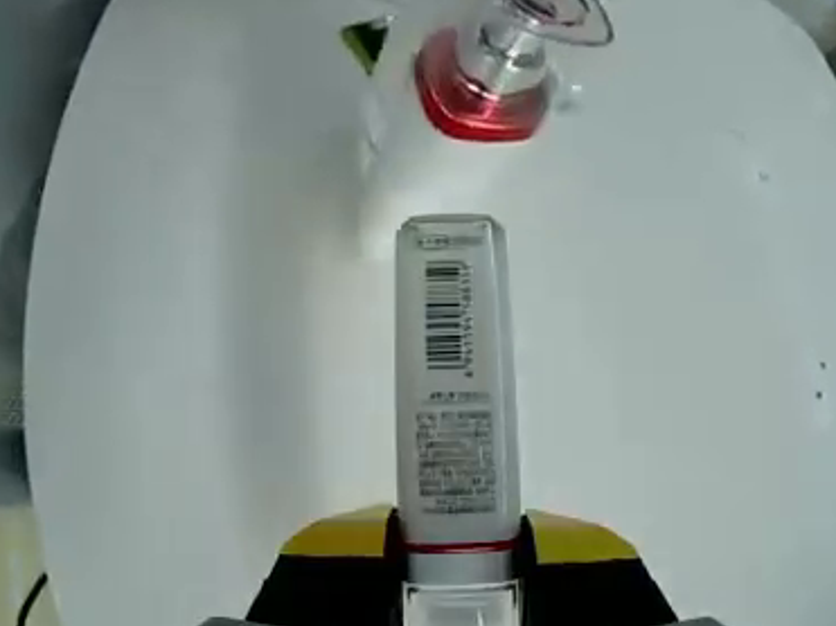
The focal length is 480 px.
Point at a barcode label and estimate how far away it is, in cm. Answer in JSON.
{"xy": [445, 278], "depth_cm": 11.7}
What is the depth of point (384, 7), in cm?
29.5
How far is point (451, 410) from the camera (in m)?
0.107
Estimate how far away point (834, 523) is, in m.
0.339
